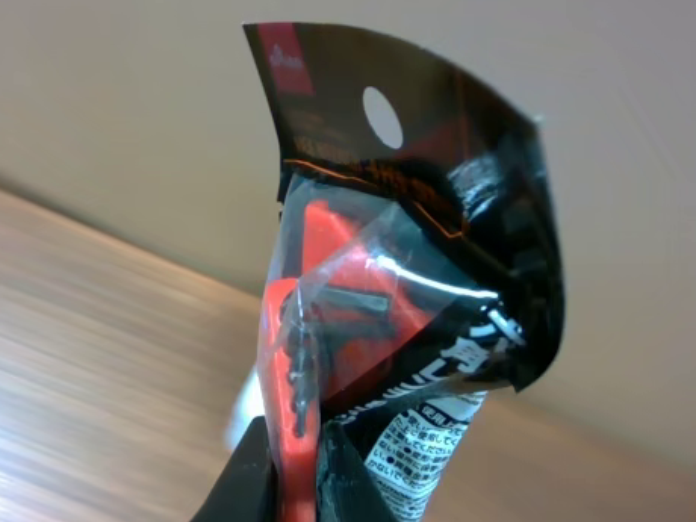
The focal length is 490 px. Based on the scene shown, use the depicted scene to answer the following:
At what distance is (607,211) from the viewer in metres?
0.358

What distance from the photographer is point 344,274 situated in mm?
101

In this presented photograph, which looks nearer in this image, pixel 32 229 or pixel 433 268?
pixel 433 268

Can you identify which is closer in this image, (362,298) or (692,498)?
(362,298)

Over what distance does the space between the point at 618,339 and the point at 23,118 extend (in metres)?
0.566

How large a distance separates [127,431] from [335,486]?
1.132ft

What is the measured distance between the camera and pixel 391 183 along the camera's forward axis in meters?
0.104

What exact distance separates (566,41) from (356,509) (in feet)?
1.034

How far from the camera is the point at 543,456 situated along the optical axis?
1.487 ft

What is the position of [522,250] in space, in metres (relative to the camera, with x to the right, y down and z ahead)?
(0.031, -0.002, 0.092)

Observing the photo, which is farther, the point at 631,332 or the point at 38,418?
the point at 631,332

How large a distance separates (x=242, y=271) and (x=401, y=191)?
40.0 centimetres

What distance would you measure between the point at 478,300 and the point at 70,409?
1.197ft

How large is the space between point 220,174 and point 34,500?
28.0 cm

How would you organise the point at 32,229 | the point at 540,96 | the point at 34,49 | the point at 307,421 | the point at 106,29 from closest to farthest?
the point at 307,421
the point at 540,96
the point at 106,29
the point at 34,49
the point at 32,229

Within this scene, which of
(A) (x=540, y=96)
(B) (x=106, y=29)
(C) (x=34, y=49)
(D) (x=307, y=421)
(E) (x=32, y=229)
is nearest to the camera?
(D) (x=307, y=421)

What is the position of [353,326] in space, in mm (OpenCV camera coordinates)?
(1, 13, 99)

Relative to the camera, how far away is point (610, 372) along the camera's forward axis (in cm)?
44.3

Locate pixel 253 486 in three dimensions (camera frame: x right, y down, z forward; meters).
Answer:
(-0.013, 0.030, 0.065)

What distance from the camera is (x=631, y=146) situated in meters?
0.328

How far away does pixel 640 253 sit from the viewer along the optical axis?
37.0cm

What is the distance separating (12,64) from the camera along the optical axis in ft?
1.327

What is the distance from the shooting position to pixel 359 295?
9.9 centimetres
